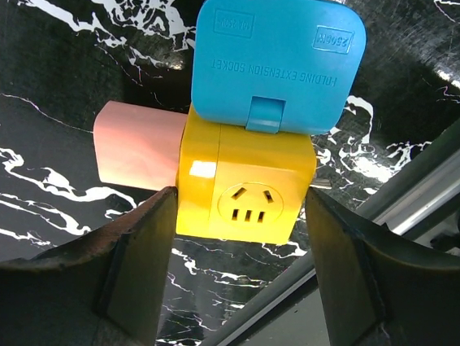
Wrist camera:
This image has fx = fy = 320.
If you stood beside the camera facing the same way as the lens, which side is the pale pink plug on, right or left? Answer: left
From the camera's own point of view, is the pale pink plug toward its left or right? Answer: left
